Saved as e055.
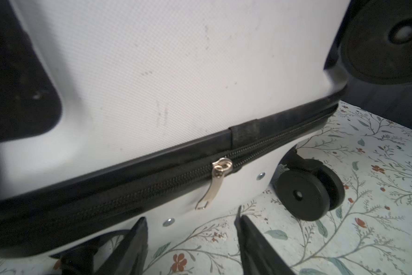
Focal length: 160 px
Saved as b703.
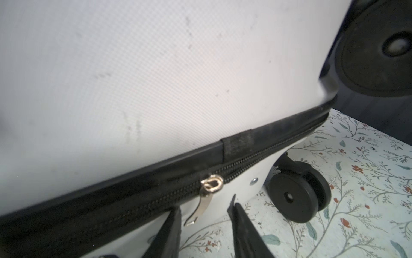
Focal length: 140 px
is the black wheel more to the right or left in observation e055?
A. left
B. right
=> B. right
